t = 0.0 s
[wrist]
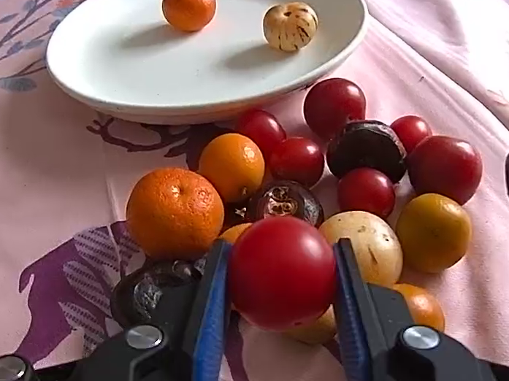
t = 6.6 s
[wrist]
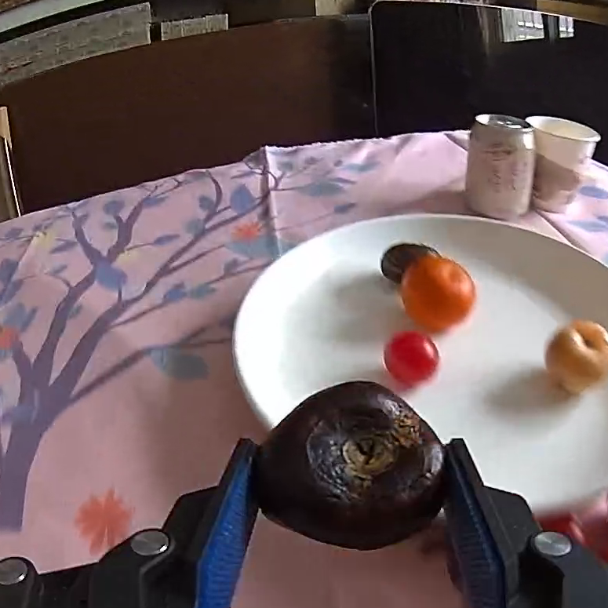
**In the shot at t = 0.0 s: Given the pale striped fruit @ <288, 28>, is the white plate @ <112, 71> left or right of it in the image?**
left

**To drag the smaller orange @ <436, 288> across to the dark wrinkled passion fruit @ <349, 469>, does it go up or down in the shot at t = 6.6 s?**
down

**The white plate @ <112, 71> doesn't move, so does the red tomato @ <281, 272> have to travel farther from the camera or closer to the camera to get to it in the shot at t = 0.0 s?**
farther

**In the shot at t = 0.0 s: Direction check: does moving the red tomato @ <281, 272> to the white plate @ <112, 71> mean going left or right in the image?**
left

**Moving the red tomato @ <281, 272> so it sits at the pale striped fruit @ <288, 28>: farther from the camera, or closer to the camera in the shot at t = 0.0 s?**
farther

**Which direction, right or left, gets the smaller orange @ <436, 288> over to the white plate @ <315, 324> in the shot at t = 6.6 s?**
left

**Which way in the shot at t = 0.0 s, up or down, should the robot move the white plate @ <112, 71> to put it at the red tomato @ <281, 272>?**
down

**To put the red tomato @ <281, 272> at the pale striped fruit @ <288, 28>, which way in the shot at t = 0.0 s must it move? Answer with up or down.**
up

